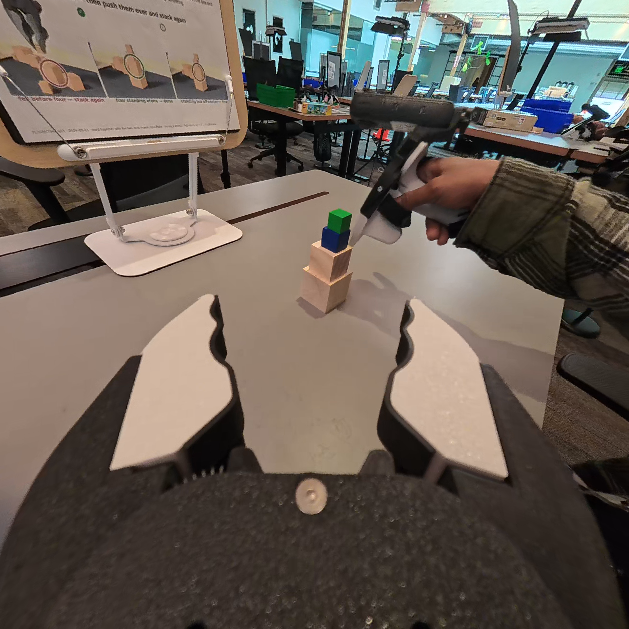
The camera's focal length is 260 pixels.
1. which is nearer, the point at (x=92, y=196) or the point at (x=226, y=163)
The point at (x=226, y=163).
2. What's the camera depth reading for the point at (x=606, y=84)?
4.13 m.
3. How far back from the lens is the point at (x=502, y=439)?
0.06 m.
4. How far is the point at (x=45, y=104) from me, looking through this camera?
0.28 m.
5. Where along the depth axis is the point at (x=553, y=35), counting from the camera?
1.86 m.
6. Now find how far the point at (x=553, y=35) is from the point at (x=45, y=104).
3.08 m.
